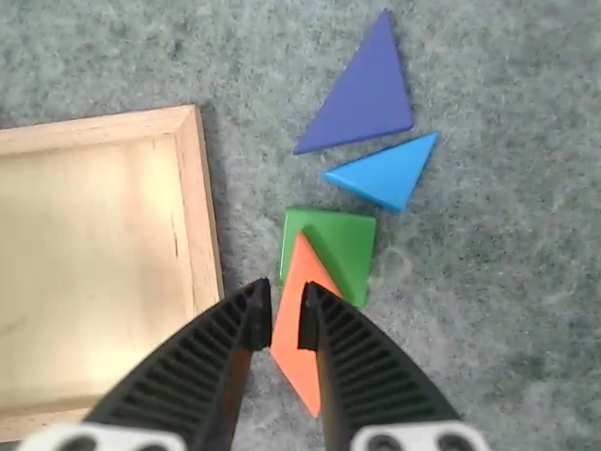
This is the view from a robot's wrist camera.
- lens-to-green square at pixel column 341, row 244 distance: 6.8in
- lens-to-spot at pixel column 498, row 119 distance: 7.1in
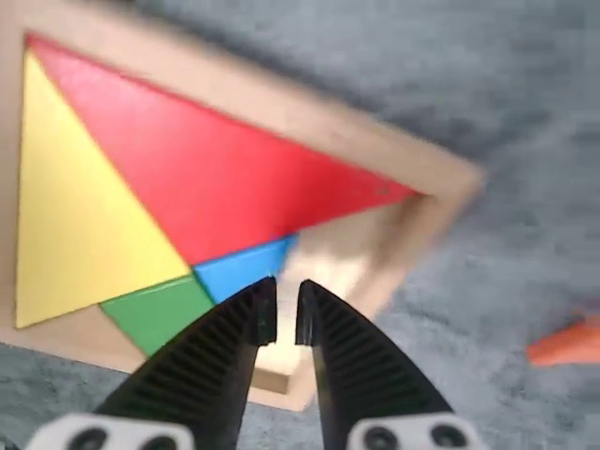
- lens-to-yellow triangle at pixel column 84, row 225 distance: 4.7in
- lens-to-spot at pixel column 559, row 398 distance: 7.3in
